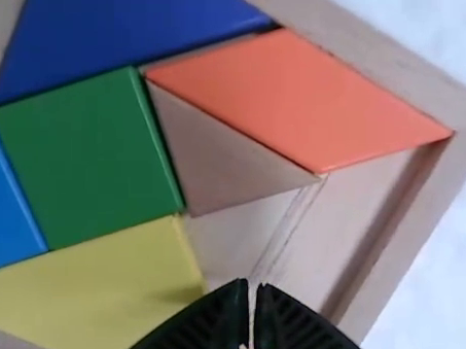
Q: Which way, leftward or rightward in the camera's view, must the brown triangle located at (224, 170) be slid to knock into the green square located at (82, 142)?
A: Leftward.
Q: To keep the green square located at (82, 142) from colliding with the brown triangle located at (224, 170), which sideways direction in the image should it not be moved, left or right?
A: Right.
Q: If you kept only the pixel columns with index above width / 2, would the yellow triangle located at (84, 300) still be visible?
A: No.
